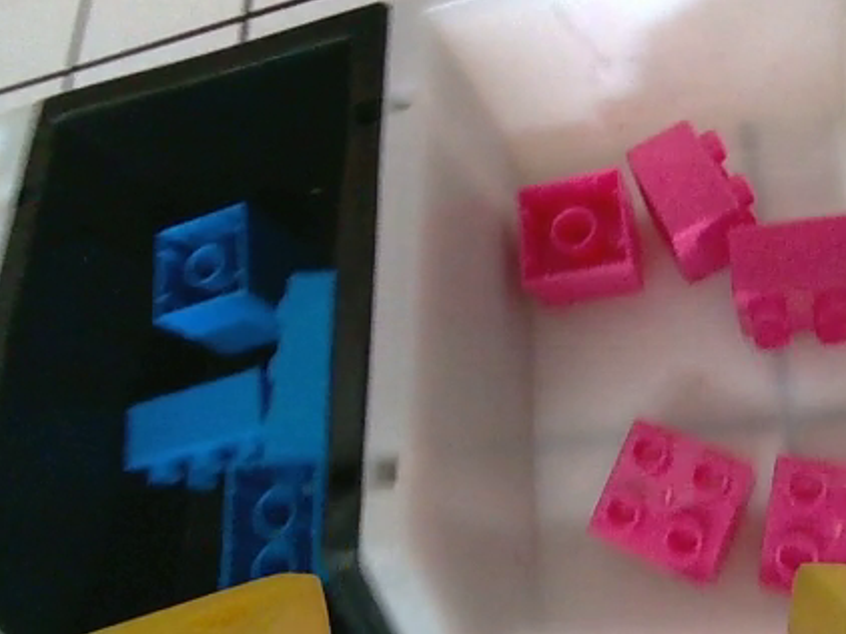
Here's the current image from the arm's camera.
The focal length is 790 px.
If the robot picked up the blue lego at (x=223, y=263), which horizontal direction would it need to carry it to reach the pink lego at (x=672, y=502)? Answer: right
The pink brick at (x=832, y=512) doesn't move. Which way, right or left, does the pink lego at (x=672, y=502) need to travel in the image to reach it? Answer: right
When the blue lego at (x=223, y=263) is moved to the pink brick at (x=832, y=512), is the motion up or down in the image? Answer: down
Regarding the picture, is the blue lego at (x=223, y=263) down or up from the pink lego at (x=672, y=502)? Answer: up
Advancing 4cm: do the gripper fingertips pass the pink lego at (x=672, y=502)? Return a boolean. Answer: False
